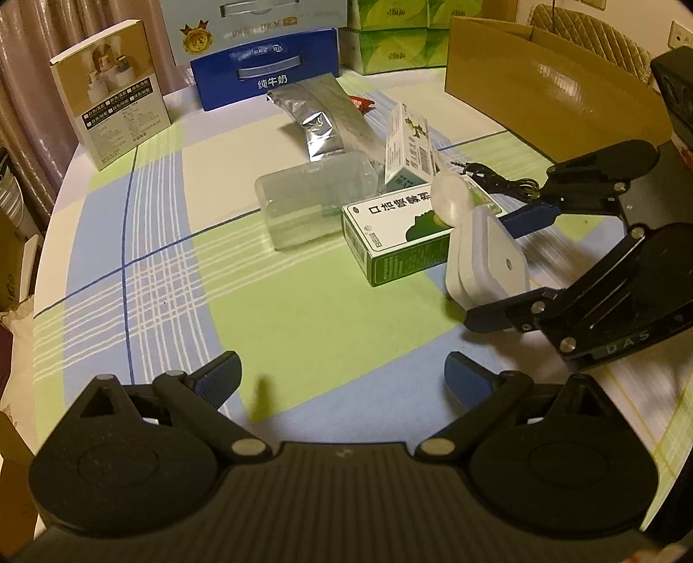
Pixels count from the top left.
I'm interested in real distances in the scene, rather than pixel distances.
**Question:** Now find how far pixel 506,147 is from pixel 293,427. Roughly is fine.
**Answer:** About 0.37 m

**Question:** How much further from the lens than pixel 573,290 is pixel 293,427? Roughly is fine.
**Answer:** About 0.05 m

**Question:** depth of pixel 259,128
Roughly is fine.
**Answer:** About 0.37 m

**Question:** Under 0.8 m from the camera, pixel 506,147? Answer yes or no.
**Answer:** Yes

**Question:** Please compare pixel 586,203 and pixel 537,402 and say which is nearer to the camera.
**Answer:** Pixel 537,402

